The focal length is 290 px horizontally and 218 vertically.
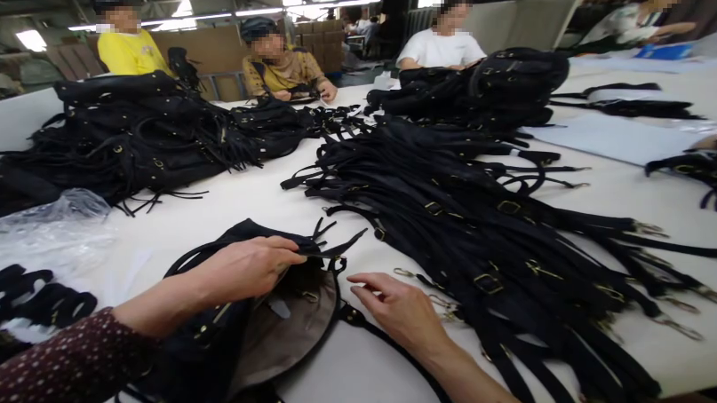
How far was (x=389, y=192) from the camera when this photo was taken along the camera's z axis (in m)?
0.61

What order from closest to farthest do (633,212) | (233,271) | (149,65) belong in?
(233,271) → (633,212) → (149,65)

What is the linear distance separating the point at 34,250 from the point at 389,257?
27.18 inches

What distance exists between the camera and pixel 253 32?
120.6cm

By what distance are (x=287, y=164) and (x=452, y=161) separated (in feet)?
1.56

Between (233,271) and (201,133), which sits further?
(201,133)

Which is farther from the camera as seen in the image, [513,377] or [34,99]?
[34,99]

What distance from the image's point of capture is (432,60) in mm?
1870

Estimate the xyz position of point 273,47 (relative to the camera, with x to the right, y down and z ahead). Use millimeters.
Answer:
(-418, -1043, 1291)

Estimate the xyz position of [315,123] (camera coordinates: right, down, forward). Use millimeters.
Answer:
(-161, -394, 1042)

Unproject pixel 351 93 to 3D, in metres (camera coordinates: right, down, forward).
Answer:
(-0.033, -0.734, 1.413)

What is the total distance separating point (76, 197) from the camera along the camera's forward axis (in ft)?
1.74

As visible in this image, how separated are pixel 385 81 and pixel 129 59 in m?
1.40

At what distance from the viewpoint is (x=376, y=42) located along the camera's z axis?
604.3cm

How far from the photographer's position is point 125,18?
3.668ft

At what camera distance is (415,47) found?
5.910ft

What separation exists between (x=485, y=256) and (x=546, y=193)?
0.30 m

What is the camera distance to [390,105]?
113.9 centimetres

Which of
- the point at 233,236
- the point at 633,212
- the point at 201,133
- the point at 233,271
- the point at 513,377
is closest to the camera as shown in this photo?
the point at 233,271

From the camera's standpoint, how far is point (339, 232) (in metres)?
0.61

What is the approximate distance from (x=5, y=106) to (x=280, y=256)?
109.2cm

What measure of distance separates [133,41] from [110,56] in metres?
0.16

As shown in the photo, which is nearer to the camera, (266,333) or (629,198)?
(266,333)
